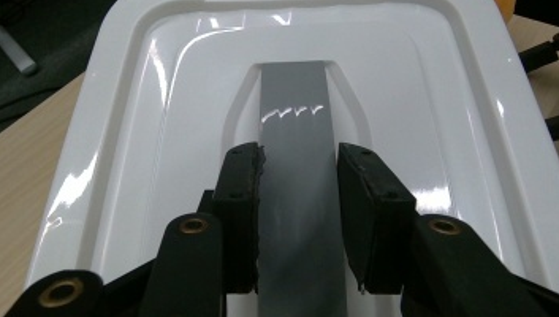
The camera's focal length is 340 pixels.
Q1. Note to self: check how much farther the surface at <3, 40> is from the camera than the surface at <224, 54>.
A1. 135.4 centimeters

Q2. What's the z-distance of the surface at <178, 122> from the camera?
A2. 17.5 centimeters

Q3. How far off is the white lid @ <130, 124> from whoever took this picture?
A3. 17.5 centimeters

